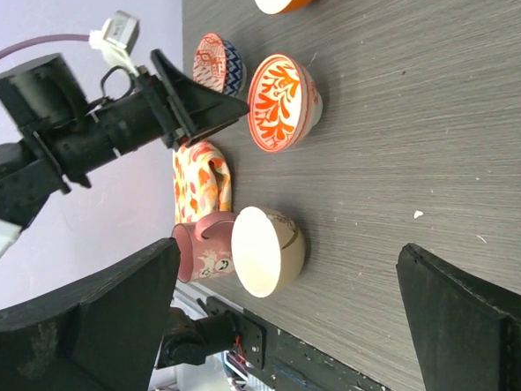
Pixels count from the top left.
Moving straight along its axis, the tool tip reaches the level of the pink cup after twenty-one centimetres.
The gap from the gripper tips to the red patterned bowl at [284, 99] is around thirty-one centimetres.
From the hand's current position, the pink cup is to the left.
